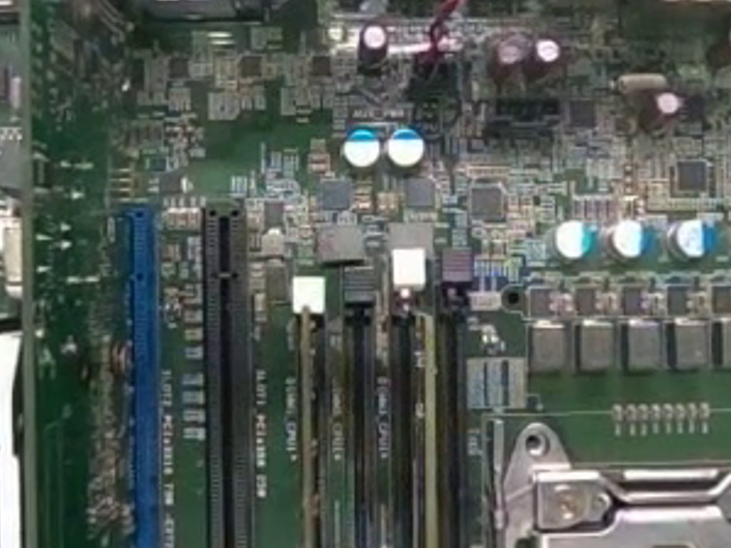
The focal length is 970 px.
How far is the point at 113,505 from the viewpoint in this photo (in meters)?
0.18

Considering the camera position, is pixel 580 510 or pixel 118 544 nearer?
pixel 118 544

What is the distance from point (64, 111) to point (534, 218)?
10.5cm

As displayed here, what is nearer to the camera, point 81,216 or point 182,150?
point 81,216

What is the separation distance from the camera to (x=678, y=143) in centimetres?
21.7

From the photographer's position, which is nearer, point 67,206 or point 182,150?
point 67,206

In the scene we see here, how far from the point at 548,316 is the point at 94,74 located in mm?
108

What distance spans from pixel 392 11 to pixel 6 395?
11.9 cm

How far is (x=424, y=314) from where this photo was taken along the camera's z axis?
0.21 meters

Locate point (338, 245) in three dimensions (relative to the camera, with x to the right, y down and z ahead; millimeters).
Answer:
(-6, -6, 213)

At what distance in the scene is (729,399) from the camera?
0.21 meters

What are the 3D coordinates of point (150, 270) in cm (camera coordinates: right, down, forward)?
(-4.7, -0.1, 21.0)

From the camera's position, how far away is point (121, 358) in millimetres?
191

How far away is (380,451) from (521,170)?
7.0 cm

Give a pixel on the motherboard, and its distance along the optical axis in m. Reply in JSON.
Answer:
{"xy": [570, 148], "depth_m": 0.216}

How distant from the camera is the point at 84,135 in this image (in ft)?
0.55

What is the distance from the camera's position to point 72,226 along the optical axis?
162 millimetres

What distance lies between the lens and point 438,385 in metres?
0.21
